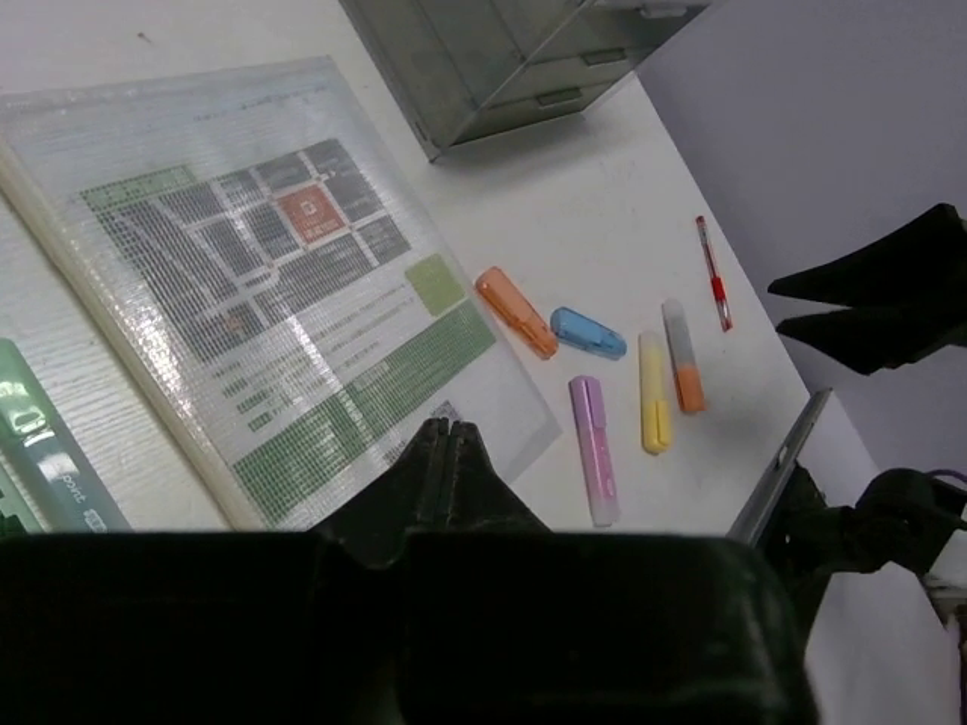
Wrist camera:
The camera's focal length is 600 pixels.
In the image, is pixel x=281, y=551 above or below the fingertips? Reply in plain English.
In the image, pixel x=281, y=551 is below the fingertips.
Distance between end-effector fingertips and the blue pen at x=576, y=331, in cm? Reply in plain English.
Straight-line range from the fingertips to the blue pen at x=576, y=331: 35.9 cm.
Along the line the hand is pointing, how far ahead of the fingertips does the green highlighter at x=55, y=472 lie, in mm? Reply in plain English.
The gripper's remaining advance to be level with the green highlighter at x=55, y=472 is 41 mm.
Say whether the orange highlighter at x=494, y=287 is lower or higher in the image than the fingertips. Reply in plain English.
The orange highlighter at x=494, y=287 is higher in the image.
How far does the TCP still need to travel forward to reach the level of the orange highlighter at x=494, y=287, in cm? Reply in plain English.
Ignoring sideways offset, the orange highlighter at x=494, y=287 is ahead of the fingertips along the approach axis by 25.1 cm.
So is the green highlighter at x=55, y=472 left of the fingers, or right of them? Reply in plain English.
Relative to the end effector, the green highlighter at x=55, y=472 falls on the left.
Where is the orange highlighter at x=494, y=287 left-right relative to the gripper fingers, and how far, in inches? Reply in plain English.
Lining my fingers up with the orange highlighter at x=494, y=287 takes a sideways move of 0.8 in to the right.
